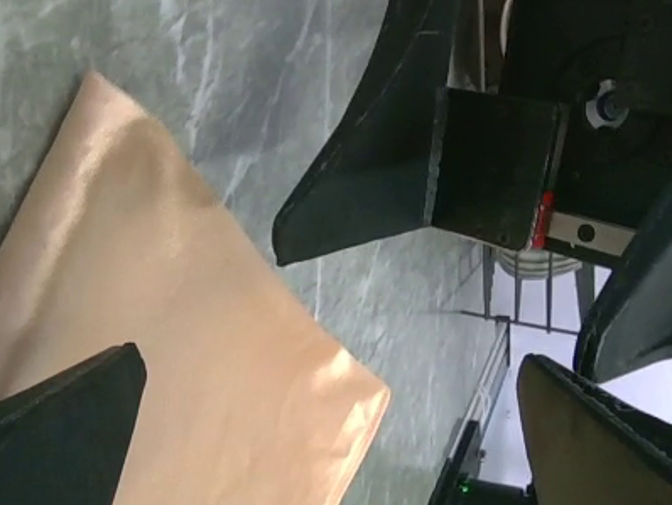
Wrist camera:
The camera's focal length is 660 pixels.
Give the 3D distance separating pixel (x=448, y=4) and pixel (x=210, y=434). I need it in cm. A rough figure will do. Leave out the unit.

17

Pixel (x=365, y=0) closer than 17 cm to the lens? Answer yes or no.

No

i need the depth for pixel (x=203, y=382)
I need it in cm. A rough figure will do. Leave out the unit.

24

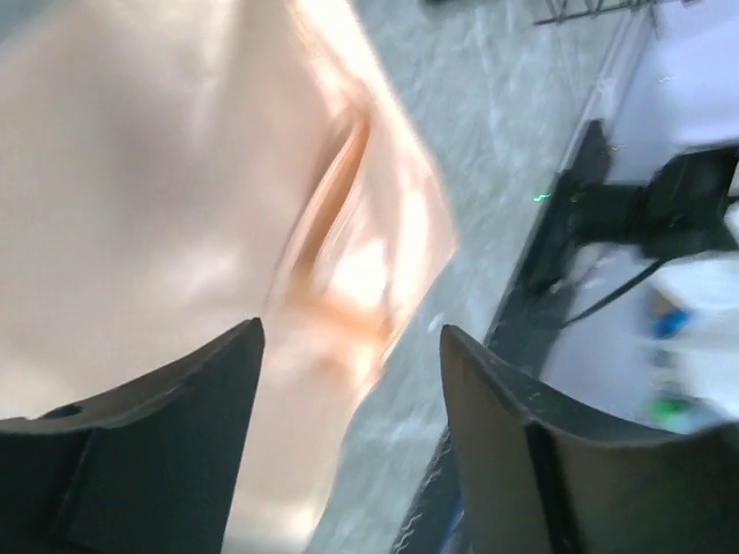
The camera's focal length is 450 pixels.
Give the 3D distance separating pixel (x=480, y=120) and pixel (x=497, y=156). I need it in cm. A rough figure will do. Leave out the unit.

3

Pixel (x=330, y=416) closer than 70 cm to the lens? Answer yes or no.

Yes

i need the depth for pixel (x=522, y=155)
I need it in cm. A rough figure will do. Leave out the unit.

40

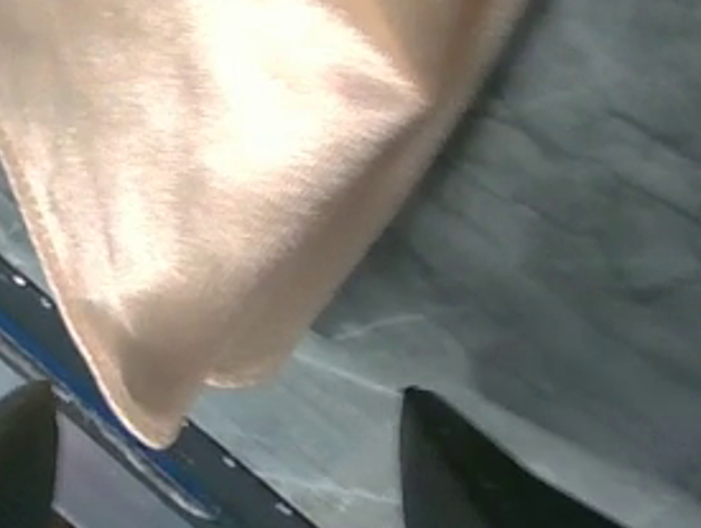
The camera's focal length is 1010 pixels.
Give the 3D distance separating pixel (x=108, y=424) and pixel (x=656, y=11). I need it in cm. A rough figure will do. Leave out the unit.

29

Pixel (x=217, y=179) closer than 28 cm to the lens? Answer yes or no.

Yes

i need the depth for pixel (x=488, y=44)
I need it in cm. A rough figure will do. Leave out the unit.

10

